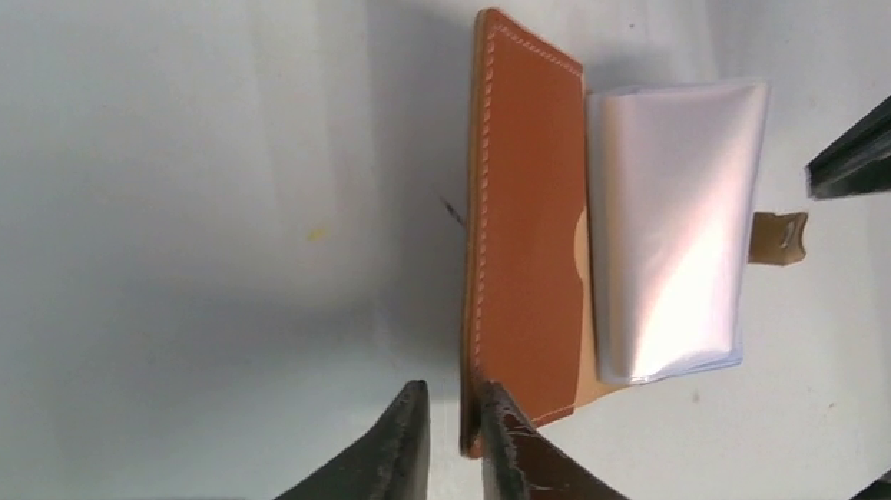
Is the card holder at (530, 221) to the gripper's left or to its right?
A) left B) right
B
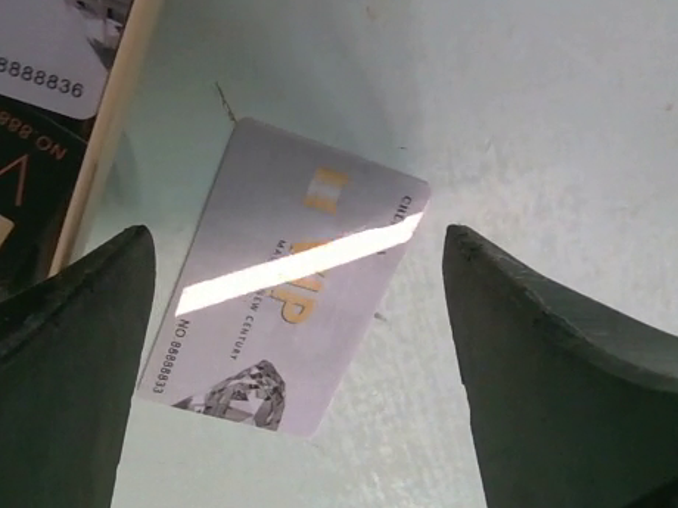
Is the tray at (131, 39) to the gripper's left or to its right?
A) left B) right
A
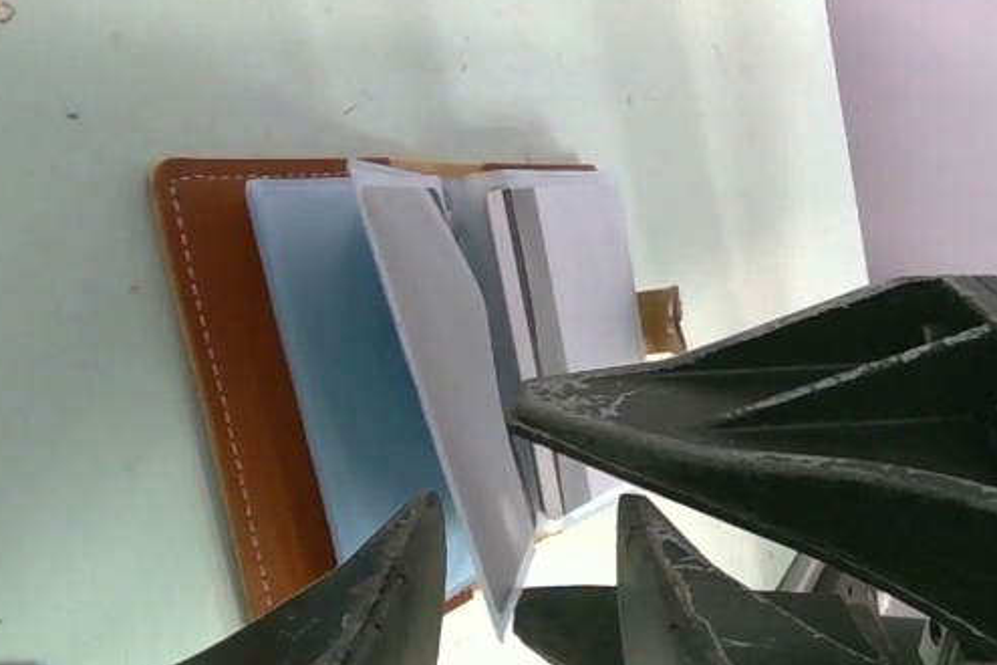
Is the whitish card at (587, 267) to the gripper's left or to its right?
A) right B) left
A
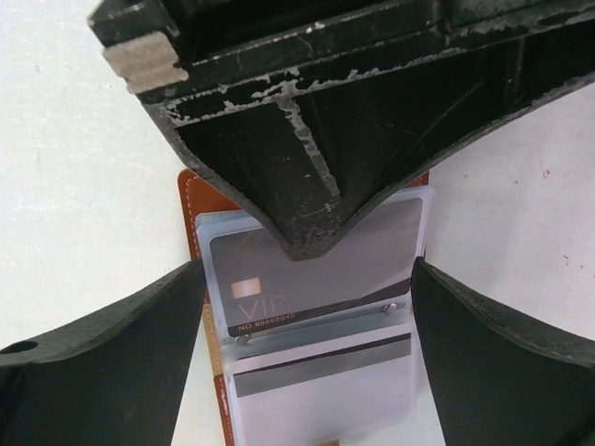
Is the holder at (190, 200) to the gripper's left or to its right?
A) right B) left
B
